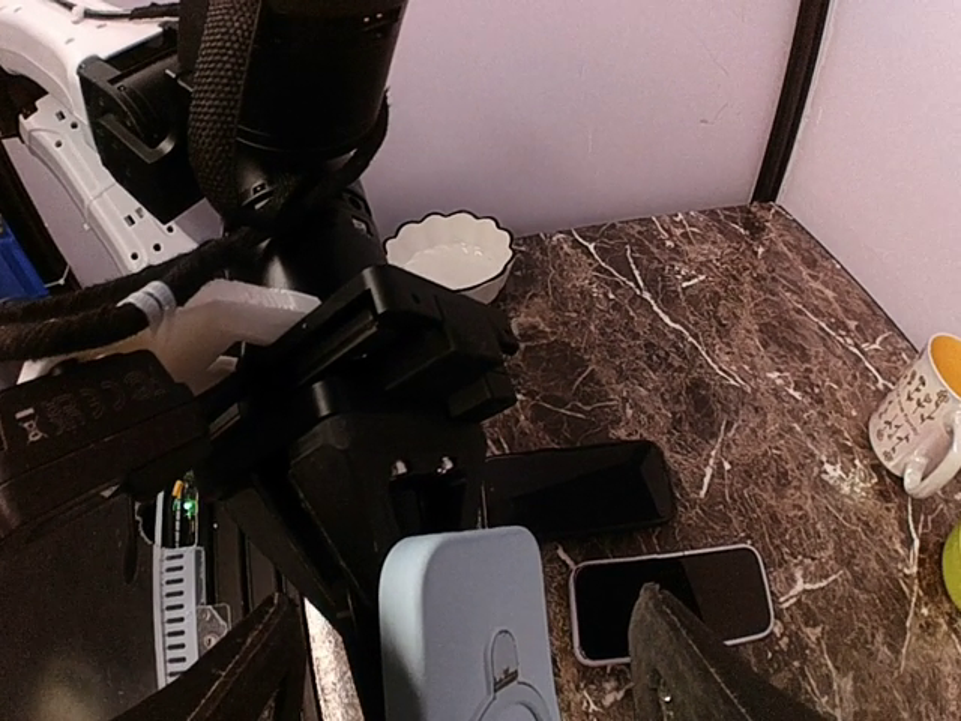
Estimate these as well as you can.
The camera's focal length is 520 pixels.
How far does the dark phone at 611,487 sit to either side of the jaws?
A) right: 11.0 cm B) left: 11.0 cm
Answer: A)
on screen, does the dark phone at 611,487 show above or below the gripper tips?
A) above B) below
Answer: A)
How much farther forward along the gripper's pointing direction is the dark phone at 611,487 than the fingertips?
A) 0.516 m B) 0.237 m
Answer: B)
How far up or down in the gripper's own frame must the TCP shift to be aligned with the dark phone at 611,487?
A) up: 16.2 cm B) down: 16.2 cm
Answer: B)
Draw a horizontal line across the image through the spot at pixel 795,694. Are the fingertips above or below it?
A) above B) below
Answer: A)
